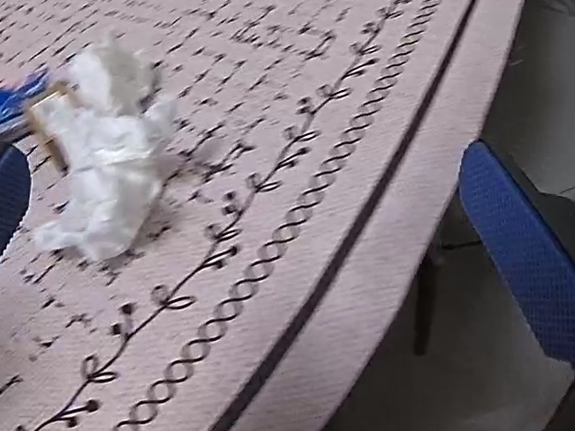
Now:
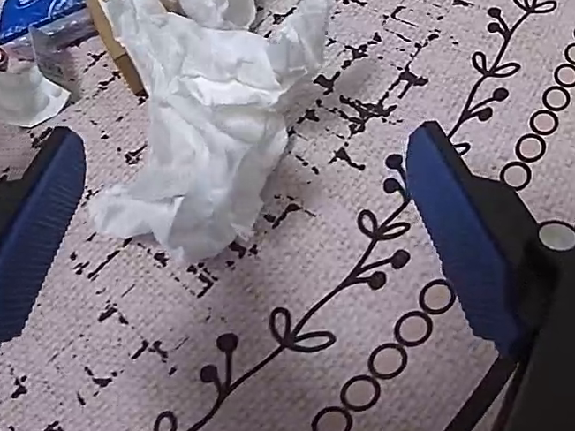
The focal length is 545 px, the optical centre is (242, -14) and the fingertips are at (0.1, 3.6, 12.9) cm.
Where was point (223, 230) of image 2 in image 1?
[118, 233]
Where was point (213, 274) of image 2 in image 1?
[116, 270]
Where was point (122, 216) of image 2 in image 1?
[55, 241]
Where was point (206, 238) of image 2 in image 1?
[108, 241]
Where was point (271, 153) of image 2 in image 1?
[150, 196]
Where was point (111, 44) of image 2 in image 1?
[42, 137]
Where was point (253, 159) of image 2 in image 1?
[138, 197]
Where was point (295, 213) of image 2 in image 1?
[167, 231]
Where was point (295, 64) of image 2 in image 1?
[154, 132]
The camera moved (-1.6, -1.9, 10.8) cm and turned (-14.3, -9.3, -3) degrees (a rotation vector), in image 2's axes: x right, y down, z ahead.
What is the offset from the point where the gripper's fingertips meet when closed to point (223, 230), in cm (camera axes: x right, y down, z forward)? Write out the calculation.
Match in image 1: (118, 233)
Lens distortion: too large to triangulate
Estimated depth ≈ 15.2 cm
Right of the camera ≈ -0.6 cm
Down from the camera ≈ 7.3 cm
From the fingertips = (right, down, depth) − fingertips = (-0.6, 7.3, 15.2) − (0.1, 3.6, 12.9) = (-0.7, 3.7, 2.3) cm
Between the fingers? no
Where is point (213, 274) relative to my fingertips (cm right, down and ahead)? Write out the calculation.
Match in image 1: (116, 270)
Lens distortion: too large to triangulate
Estimated depth ≈ 15.3 cm
Right of the camera ≈ -0.9 cm
Down from the camera ≈ 9.0 cm
From the fingertips = (right, down, depth) − fingertips = (-0.9, 9.0, 15.3) − (0.1, 3.6, 12.9) = (-1.0, 5.4, 2.4) cm
Between the fingers? no
